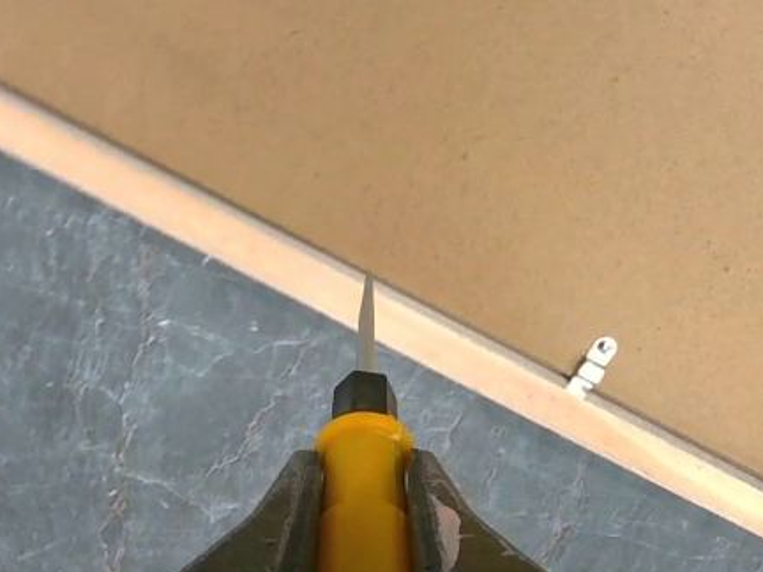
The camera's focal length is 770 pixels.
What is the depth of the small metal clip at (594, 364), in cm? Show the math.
Real size ≈ 2.3 cm
Edges: (575, 396), (611, 337)
Size in pixels = √((611 − 575)² + (396 − 337)²) = 69 px
Depth = focal length × real size / size in pixels = 770 × 2.3 / 69 = 25.7 cm
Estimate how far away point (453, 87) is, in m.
0.229
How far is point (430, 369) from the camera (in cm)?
27.7
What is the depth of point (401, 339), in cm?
26.1
